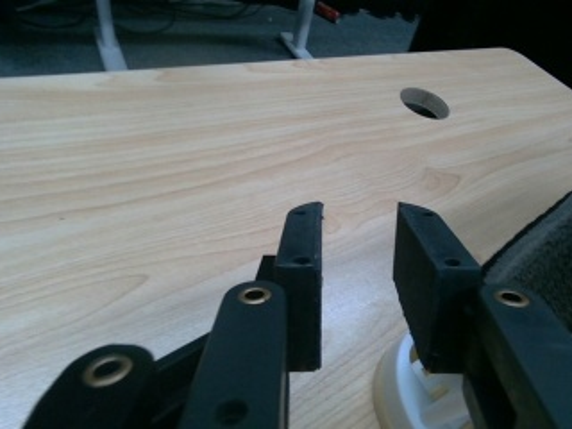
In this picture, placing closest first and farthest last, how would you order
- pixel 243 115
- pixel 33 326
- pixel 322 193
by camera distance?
pixel 33 326, pixel 322 193, pixel 243 115

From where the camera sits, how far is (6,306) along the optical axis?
173mm

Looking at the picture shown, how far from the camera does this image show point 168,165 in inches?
9.54

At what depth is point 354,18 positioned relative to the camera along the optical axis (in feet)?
7.029

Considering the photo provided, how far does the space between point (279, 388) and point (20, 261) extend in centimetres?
18.1

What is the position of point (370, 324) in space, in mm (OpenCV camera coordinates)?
(44, 56, 195)

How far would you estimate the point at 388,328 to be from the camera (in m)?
0.195

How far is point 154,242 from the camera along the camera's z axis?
205mm

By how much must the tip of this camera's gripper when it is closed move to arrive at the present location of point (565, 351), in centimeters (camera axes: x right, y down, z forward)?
(2.0, 1.2, -6.1)

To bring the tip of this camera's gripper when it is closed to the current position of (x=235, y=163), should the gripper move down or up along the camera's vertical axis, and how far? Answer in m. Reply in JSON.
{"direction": "up", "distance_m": 0.040}

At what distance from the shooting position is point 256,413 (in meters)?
0.046

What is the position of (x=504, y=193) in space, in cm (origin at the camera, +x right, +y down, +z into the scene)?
(17.0, -1.6, 28.7)

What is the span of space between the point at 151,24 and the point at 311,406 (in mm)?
1769

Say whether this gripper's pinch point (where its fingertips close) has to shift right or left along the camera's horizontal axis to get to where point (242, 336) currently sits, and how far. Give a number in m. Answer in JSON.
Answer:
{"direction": "left", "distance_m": 0.027}

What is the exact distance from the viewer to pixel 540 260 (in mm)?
77

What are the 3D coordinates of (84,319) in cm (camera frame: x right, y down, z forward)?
(-8.6, 4.5, 17.4)

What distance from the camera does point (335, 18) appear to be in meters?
2.020

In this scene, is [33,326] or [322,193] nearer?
[33,326]

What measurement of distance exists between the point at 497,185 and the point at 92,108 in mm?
298

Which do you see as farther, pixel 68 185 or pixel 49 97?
pixel 49 97

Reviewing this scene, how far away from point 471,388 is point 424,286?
0.020m

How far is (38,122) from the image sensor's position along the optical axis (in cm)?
24.6

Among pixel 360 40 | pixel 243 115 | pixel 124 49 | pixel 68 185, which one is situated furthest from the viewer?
pixel 360 40

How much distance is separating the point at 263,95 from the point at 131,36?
1.460 metres

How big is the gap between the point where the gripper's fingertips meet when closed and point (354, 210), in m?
0.136

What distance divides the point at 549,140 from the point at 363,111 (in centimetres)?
19.6
